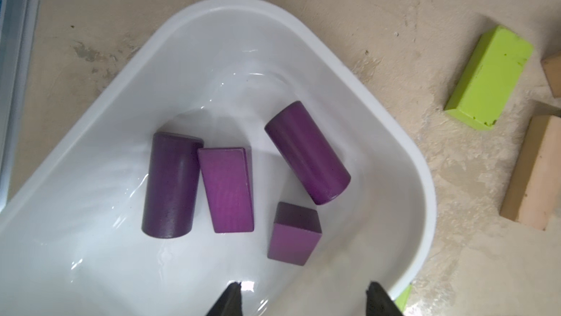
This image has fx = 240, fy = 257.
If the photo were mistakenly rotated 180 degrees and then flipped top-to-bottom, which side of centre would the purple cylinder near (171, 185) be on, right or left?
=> Right.
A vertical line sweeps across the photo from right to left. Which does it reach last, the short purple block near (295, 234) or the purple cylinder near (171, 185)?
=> The purple cylinder.
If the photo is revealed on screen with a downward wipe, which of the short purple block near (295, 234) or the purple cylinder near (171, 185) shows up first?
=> The purple cylinder.
